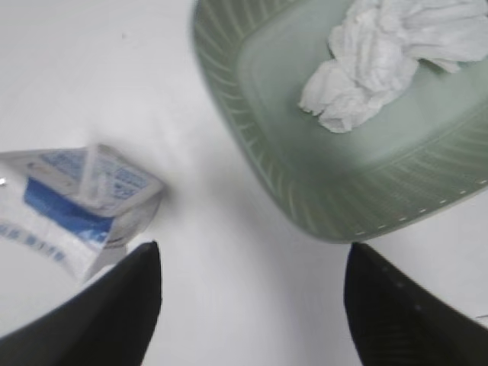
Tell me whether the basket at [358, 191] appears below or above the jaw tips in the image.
Above
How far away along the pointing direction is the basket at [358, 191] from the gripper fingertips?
0.126 metres
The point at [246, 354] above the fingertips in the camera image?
No
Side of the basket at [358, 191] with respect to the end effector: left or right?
Right
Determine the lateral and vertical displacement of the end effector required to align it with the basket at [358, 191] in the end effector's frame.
0.071 metres right, 0.027 metres down
